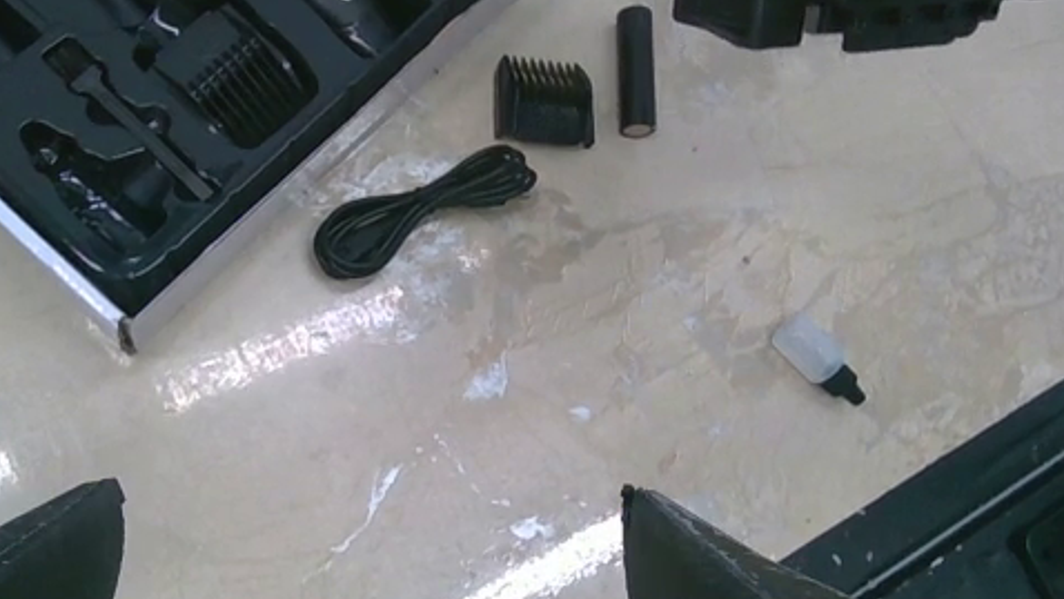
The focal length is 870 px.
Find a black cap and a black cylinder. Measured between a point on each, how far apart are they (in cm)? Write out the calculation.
Black cap: pixel (840, 386), depth ≈ 43.3 cm
Black cylinder: pixel (633, 23), depth ≈ 44.3 cm
Gap in the image plane ≈ 21.2 cm
Depth gap = 44.3 - 43.3 = 1.0 cm
Total distance = √(gap in the image plane² + depth gap²) = √(21.2² + 1.0²) = 21.2 cm
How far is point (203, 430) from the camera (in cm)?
36.7
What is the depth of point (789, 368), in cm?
44.4
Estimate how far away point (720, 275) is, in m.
0.443
